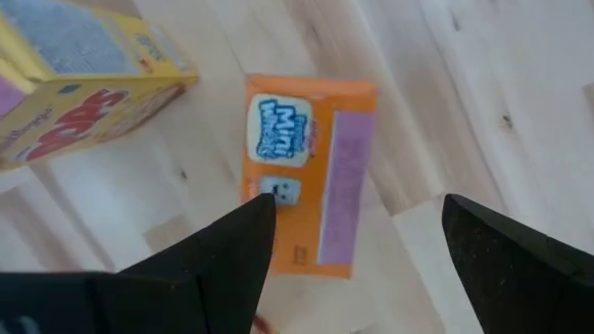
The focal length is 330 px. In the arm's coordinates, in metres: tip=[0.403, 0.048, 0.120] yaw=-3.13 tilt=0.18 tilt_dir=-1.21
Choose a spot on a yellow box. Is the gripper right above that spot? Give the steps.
Yellow box: at (94, 67)
Going straight down, the gripper lands at: (360, 199)
Gap right in the image: about -0.105 m
Gap up in the image: about 0.046 m
Image right, in the arm's axes = (cos(yaw), sin(yaw)) = (cos(-3.13), sin(-3.13)) = (-1.000, -0.012)
Image up, in the arm's axes = (-sin(yaw), cos(yaw)) = (0.012, -1.000)
Move = gap right * image right + gap up * image up = -0.105 * (-1.000, -0.012) + 0.046 * (0.012, -1.000) = (0.106, -0.045) m
Target = tip + move = (0.403, 0.048) + (0.106, -0.045) = (0.509, 0.003) m
Distance to move = sqrt(0.106^2 + (-0.045)^2) = 0.115 m
Lined up (within 0.02 m)? 0.115 >= 0.02, so no
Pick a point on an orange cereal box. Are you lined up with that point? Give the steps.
Orange cereal box: at (309, 113)
Going straight down, the gripper lands at: (360, 199)
Gap right in the image: about -0.018 m
Gap up in the image: about 0.029 m
Image right, in the arm's axes = (cos(yaw), sin(yaw)) = (cos(-3.13), sin(-3.13)) = (-1.000, -0.012)
Image up, in the arm's axes = (-sin(yaw), cos(yaw)) = (0.012, -1.000)
Move = gap right * image right + gap up * image up = -0.018 * (-1.000, -0.012) + 0.029 * (0.012, -1.000) = (0.018, -0.029) m
Target = tip + move = (0.403, 0.048) + (0.018, -0.029) = (0.421, 0.019) m
Distance to move = sqrt(0.018^2 + (-0.029)^2) = 0.034 m
Lined up (within 0.02 m)? 0.034 >= 0.02, so no
